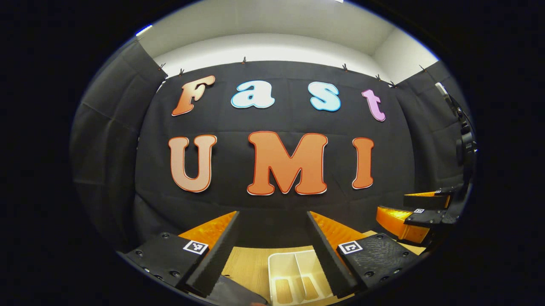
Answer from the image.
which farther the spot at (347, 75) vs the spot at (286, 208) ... spot at (347, 75)
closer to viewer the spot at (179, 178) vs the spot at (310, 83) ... spot at (179, 178)
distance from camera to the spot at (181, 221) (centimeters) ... 55
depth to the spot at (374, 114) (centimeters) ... 68
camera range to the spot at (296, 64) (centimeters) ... 69
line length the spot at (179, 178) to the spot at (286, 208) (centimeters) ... 56
